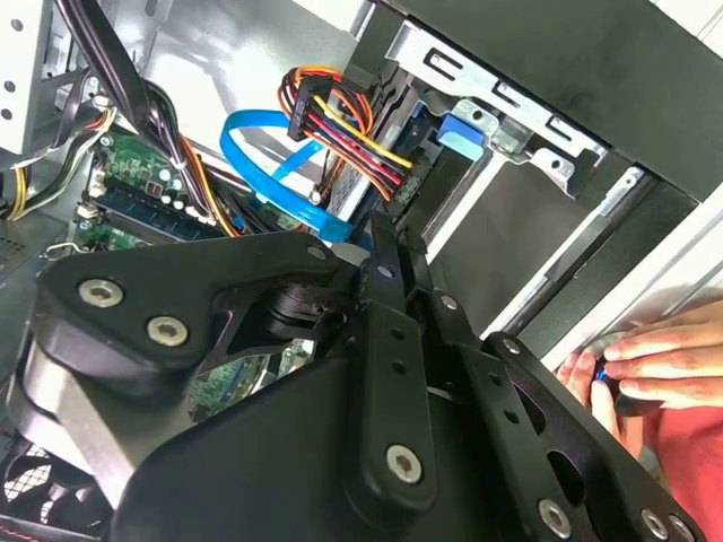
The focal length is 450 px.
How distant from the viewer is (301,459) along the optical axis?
0.065 metres

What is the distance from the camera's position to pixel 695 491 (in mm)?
531

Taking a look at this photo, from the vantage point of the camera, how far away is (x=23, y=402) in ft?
0.243

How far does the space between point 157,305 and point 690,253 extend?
430 millimetres

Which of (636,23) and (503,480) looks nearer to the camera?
(503,480)

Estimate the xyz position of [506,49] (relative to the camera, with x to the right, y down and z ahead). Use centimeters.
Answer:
(4.3, -6.5, 13.1)

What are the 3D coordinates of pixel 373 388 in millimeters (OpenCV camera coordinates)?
(2, 20, 74)

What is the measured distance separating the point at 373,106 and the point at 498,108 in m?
0.083

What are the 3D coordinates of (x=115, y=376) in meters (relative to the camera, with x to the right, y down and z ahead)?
(-0.036, 0.016, 0.066)

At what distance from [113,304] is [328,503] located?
4.4 centimetres

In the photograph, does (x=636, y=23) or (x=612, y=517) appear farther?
(x=636, y=23)

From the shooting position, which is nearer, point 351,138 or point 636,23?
point 636,23

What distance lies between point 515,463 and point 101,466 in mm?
63

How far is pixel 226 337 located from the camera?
96 mm

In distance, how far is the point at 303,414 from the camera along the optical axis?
72 millimetres

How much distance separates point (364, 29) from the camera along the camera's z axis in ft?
0.436

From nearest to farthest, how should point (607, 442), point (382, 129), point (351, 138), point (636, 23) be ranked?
point (607, 442) < point (636, 23) < point (351, 138) < point (382, 129)

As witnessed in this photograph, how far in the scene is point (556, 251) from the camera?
179mm

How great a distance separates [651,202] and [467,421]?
0.393ft

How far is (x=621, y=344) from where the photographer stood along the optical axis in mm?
389

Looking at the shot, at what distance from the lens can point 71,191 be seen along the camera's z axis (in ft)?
1.084

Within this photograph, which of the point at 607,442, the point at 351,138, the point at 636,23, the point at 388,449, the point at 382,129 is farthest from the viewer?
the point at 382,129

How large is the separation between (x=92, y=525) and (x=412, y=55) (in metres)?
0.368
